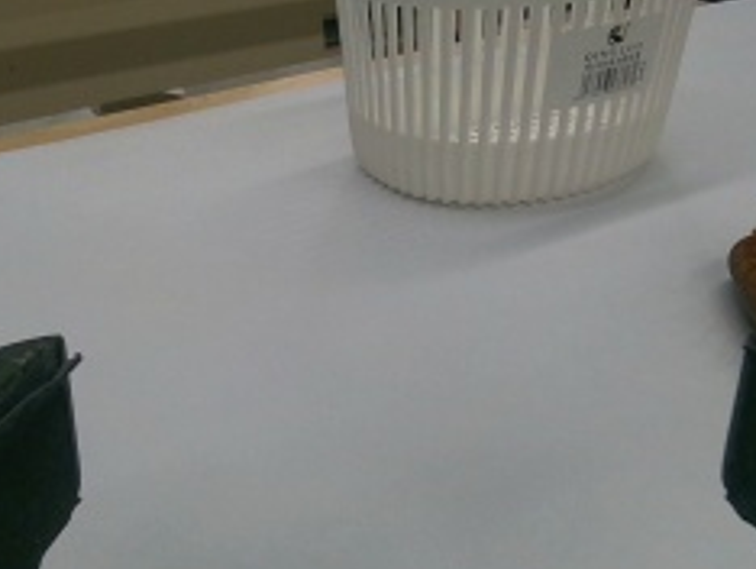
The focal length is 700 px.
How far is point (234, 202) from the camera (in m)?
0.327
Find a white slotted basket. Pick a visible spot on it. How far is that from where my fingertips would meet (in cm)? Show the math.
Where the fingertips would meet: pixel (384, 366), depth ≈ 11.4 cm
White slotted basket: pixel (515, 30), depth ≈ 25.2 cm
Forward = object depth − fingertip depth = 25.2 − 11.4 = 13.8 cm
Right of the fingertips ≈ 5.9 cm
Down from the fingertips ≈ -11.2 cm
Total distance = √(forward² + right² + down²) = √(13.8² + 5.9² + (-11.2)²) = 18.7 cm
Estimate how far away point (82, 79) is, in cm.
136.8
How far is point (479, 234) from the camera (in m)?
0.286
